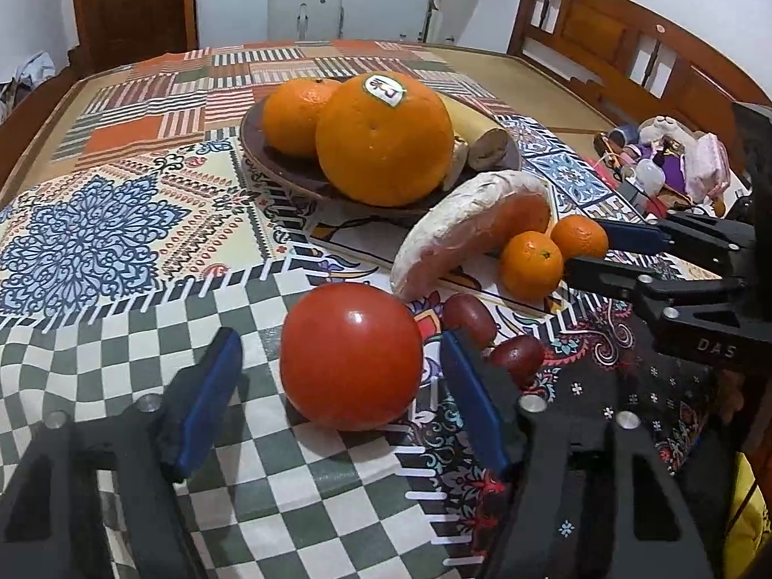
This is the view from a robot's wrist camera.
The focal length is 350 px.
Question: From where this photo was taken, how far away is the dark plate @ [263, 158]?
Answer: 20.4 centimeters

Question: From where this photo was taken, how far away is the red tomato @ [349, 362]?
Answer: 9.4 centimeters

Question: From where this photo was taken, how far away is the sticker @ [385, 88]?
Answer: 14.3 centimeters

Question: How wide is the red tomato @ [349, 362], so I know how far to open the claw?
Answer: 4.3 centimeters

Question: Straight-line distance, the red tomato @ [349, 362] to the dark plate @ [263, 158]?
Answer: 14.7 centimeters

